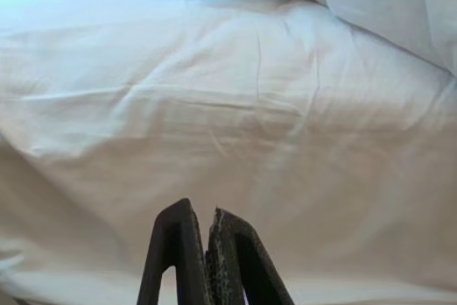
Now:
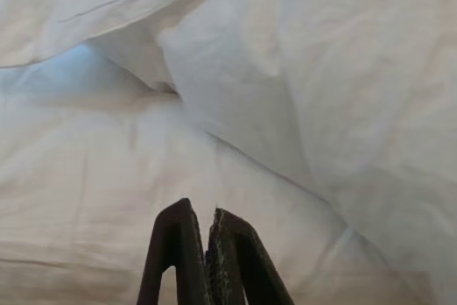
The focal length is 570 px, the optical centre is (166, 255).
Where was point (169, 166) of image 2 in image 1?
[318, 43]
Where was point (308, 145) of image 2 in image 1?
[432, 14]
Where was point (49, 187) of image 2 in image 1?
[234, 56]
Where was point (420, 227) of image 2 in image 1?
out of view
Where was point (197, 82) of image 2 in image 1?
out of view
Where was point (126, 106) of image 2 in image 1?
[274, 9]
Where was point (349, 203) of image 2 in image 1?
out of view
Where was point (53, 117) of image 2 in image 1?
[224, 14]
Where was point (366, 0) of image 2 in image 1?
out of view
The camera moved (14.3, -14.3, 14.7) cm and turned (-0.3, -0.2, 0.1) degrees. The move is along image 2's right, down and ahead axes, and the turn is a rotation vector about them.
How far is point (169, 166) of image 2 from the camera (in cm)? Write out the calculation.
Same point in image 1: (318, 43)
Lens distortion: small
Without the rotation = (318, 43) rotated by (0.3, 0.2, -0.1) degrees = (320, 39)
Disparity in x = 320 - 169 = 151 px
Pixels from centre = 320 - 166 = 154 px
Depth = (focal length * move right - pixels from centre * move ahead) / disparity = (570 * 14.3 - 154 * 14.7) / 151 = (8151 - 2263.8) / 151 = 5887.2 / 151 = 39.0 cm
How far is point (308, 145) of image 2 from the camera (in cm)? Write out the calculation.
Same point in image 1: (432, 14)
Lens distortion: small
Without the rotation = (432, 14) rotated by (0.3, 0.2, -0.1) degrees = (435, 10)
Disparity in y = 10 - 145 = -135 px
Pixels from centre = 10 - 255 = -245 px
Depth = (focal length * move down - pixels from centre * move ahead) / disparity = (570 * (-14.3) - (-245) * 14.7) / (-135) = (-8151 - (-3601.5)) / (-135) = -4549.5 / (-135) = 33.7 cm
